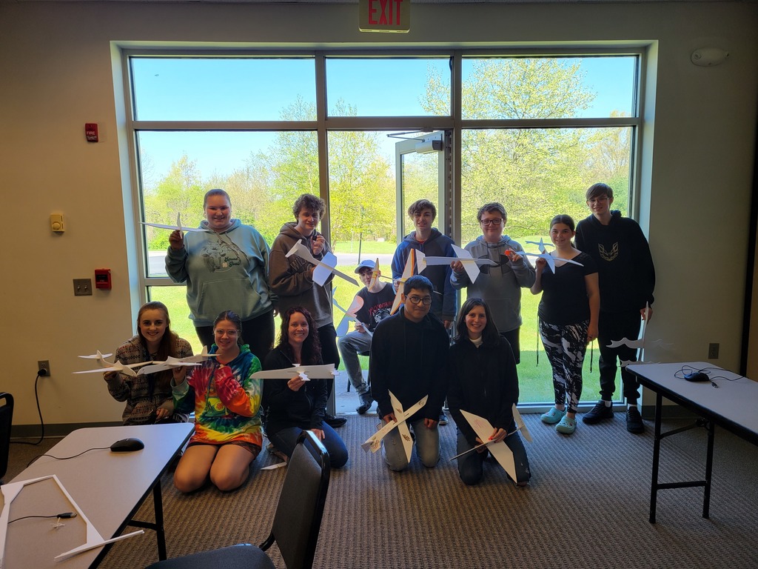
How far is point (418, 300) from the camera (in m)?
3.41
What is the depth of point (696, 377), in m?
2.68
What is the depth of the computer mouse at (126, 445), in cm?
200.8
